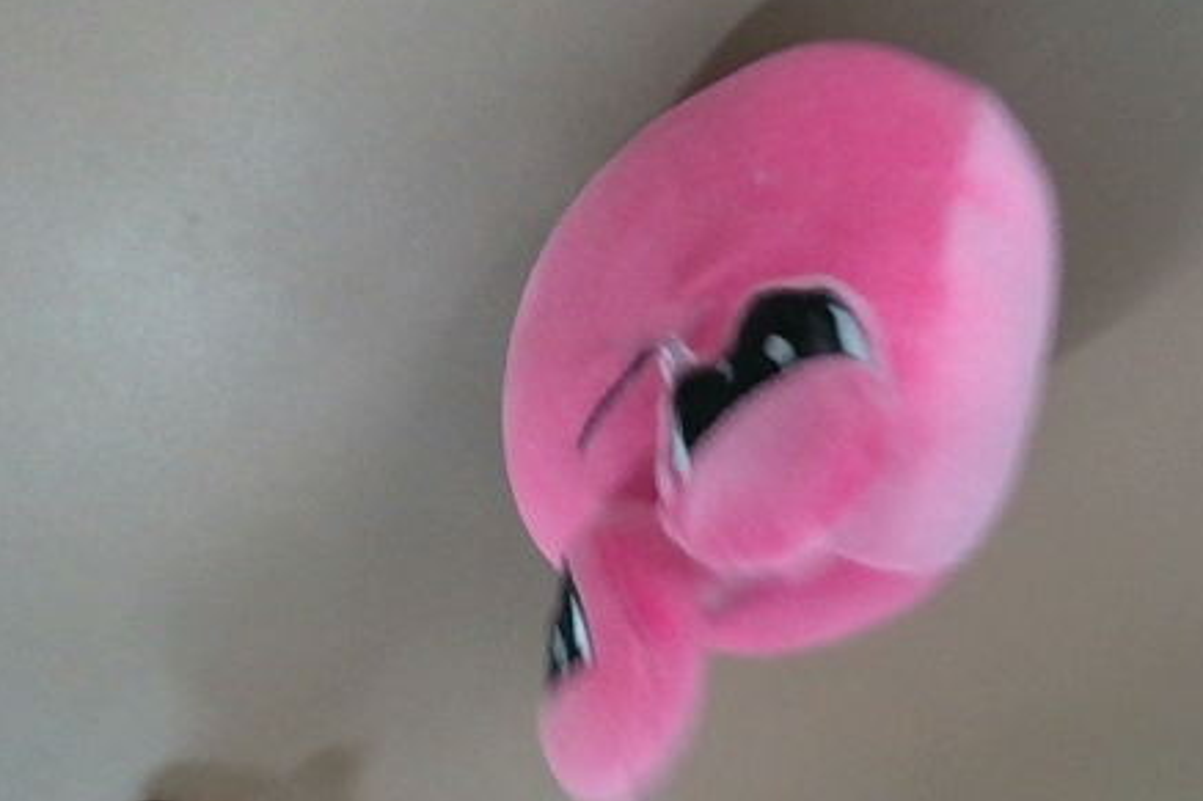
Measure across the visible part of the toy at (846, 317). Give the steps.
True size: about 17.0 cm
Edge pixels: (531, 542), (1045, 176)
Apparent size = sqrt((1045 - 531)^2 + (542 - 176)^2) = 631 px
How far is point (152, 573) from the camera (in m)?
0.49
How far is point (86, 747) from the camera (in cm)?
56.5
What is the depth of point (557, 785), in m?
0.57
